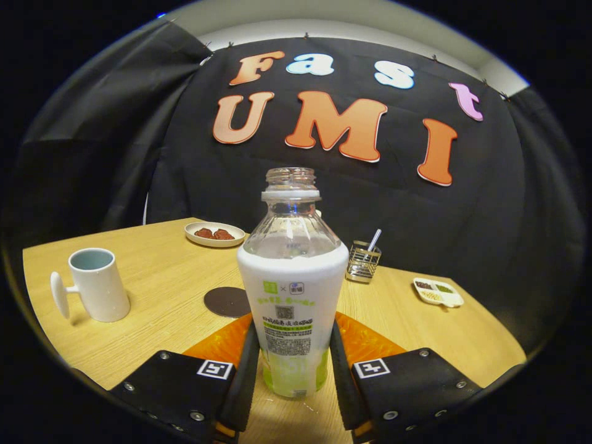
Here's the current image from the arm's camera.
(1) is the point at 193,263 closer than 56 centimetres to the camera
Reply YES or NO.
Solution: YES
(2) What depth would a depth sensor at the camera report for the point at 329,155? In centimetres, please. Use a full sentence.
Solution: The camera is separated from the point at 329,155 by 65.8 centimetres.
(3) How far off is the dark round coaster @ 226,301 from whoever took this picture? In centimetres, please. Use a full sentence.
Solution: The dark round coaster @ 226,301 lies at roughly 27.5 centimetres from the camera.
